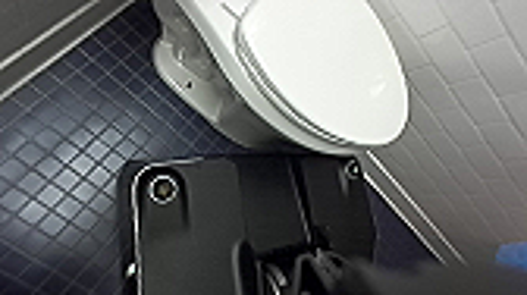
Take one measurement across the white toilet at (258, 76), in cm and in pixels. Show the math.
True size ~ 67.6 cm
Edges: (161, 76), (403, 76)
Apparent size = 403 - 161 = 242 px
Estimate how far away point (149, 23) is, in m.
0.88
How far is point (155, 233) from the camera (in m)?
0.54
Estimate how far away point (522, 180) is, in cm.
82.7
